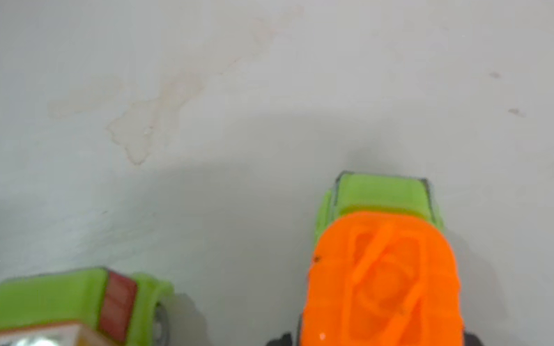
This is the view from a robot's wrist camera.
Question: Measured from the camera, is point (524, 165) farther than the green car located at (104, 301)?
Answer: Yes

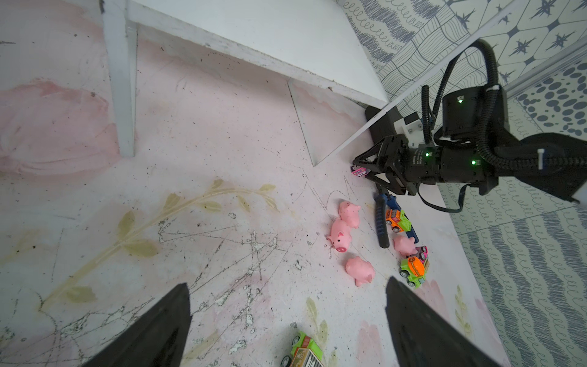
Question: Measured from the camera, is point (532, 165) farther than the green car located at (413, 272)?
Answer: No

